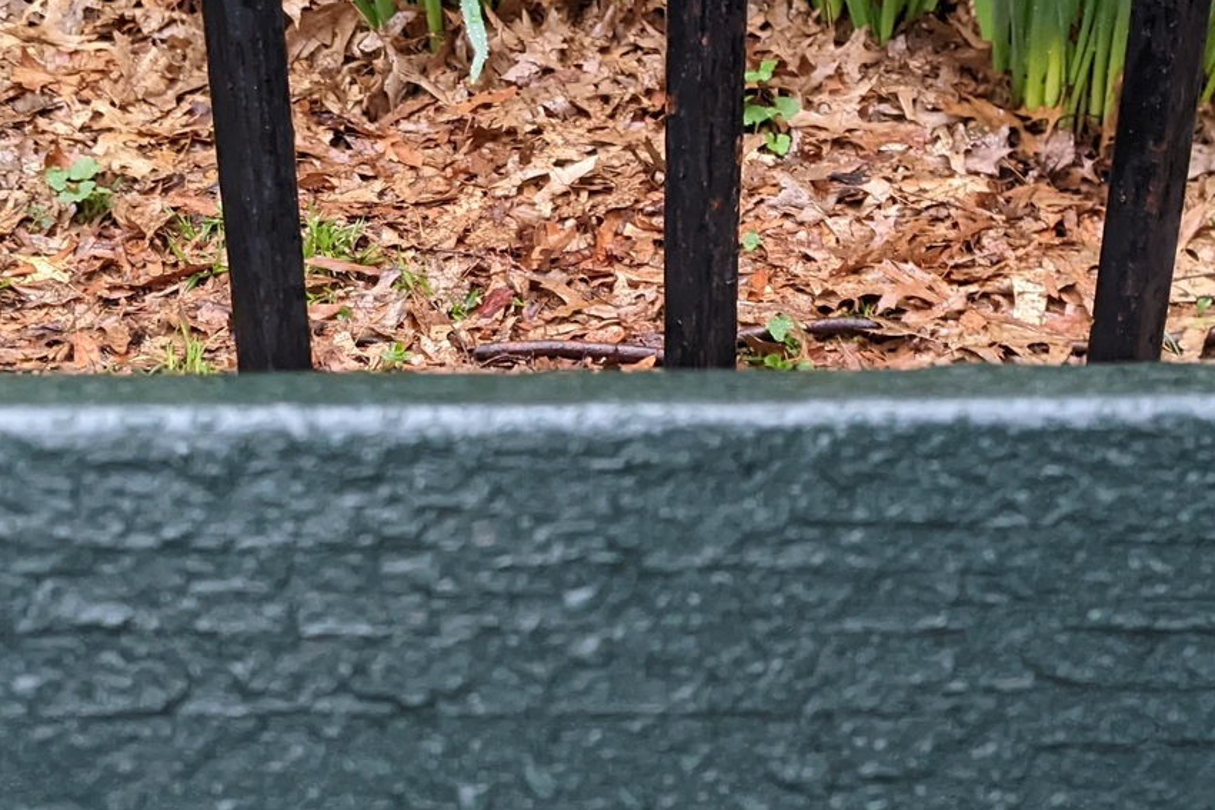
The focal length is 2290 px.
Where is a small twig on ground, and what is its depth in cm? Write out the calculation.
Position in the image: (657, 350)
Edge pixels: (467, 356), (904, 327)
Apparent span = √((904 − 467)² + (356 − 327)²) = 438 px
Actual span ≈ 19.0 cm
Depth = focal length × actual span / apparent span = 2290 × 19.0 / 438 = 99.3 cm
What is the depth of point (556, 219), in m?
1.113
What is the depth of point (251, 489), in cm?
40.2
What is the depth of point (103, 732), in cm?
41.6
